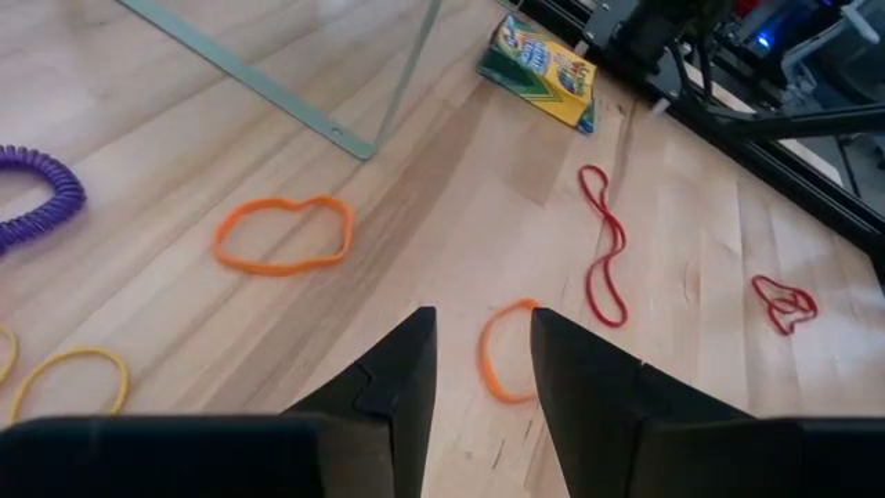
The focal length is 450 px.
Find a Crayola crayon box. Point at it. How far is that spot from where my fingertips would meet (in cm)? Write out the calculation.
Where the fingertips would meet: at (487, 331), depth ≈ 11.0 cm
Crayola crayon box: at (527, 62), depth ≈ 37.9 cm
Ahead = object depth − fingertip depth = 37.9 − 11.0 = 26.9 cm
Right of the fingertips ≈ 5.9 cm
Down from the fingertips ≈ -18.0 cm
Total distance = √(ahead² + right² + down²) = √(26.9² + 5.9² + (-18.0)²) = 32.9 cm
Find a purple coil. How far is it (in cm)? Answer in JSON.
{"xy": [35, 223], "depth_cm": 17.6}
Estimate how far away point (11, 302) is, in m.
0.163
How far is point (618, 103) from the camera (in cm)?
45.8
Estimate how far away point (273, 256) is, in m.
0.215
